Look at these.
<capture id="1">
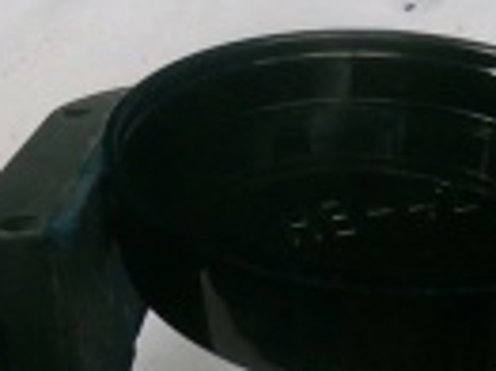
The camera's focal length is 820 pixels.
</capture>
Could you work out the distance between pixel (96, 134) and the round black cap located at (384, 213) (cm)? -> 3.3
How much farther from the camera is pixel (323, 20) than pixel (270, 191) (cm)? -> 10.9
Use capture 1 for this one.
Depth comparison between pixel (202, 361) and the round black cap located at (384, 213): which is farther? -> pixel (202, 361)
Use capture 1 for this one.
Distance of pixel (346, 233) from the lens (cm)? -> 9.3
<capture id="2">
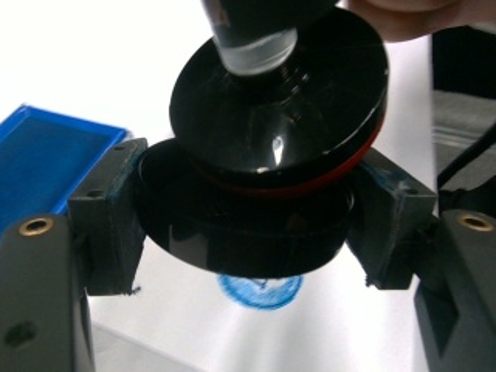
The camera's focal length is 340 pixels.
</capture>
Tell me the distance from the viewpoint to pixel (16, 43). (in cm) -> 30.5
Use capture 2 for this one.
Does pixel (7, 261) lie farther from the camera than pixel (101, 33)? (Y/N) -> N
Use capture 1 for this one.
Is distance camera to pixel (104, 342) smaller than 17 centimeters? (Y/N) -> Y
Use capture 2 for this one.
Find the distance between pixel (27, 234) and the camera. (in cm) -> 6.7
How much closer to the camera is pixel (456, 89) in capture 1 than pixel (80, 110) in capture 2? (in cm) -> 15.0
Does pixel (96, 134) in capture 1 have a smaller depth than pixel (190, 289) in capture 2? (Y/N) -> Y
